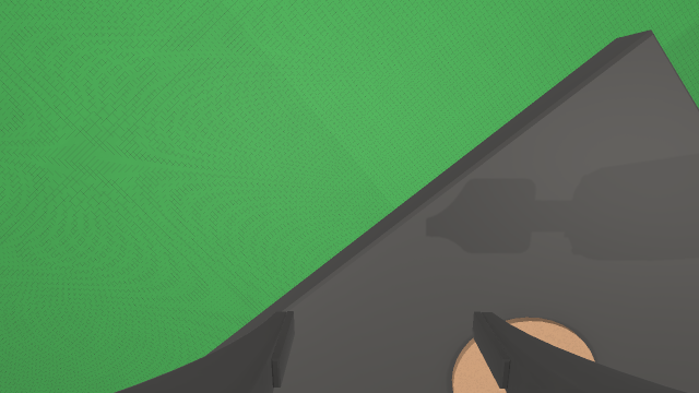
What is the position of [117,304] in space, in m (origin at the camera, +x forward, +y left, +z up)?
(1.184, 0.755, -0.350)

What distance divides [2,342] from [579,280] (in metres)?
1.718

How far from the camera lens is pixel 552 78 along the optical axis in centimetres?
97.6

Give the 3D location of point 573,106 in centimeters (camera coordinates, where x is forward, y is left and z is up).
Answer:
(19.1, -11.7, 4.7)

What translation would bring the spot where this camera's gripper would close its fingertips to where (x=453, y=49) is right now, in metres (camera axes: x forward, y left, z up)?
(0.835, -0.264, 0.434)

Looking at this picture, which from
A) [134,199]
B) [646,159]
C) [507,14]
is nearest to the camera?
[646,159]

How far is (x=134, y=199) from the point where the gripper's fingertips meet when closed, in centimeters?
116.5

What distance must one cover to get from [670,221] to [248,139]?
97.2cm

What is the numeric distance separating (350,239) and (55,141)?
90.3 cm

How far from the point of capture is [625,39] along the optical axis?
0.641ft

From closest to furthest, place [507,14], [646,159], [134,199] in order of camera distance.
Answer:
[646,159]
[507,14]
[134,199]

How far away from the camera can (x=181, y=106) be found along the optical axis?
1020 millimetres

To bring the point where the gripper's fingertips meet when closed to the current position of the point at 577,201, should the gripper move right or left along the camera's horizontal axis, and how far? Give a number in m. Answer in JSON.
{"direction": "right", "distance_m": 0.115}

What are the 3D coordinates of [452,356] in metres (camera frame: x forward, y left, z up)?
(0.231, -0.065, -0.101)

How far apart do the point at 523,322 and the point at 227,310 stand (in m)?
1.122

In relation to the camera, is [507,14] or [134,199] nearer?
[507,14]

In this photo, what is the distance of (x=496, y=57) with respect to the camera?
96.6 centimetres

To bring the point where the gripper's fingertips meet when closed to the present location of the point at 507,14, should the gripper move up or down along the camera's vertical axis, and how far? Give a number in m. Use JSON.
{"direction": "up", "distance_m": 0.514}

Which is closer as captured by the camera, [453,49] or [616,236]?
[616,236]

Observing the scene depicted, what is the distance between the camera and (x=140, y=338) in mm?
1216

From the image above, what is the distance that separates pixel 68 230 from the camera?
1124mm

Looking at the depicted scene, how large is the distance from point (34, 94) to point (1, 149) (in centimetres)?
20.3

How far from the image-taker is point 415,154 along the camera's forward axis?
103.7cm

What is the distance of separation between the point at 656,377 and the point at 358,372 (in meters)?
0.189

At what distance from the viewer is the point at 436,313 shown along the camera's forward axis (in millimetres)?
223

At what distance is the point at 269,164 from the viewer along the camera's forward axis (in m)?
1.055

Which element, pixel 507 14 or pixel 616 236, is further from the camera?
pixel 507 14
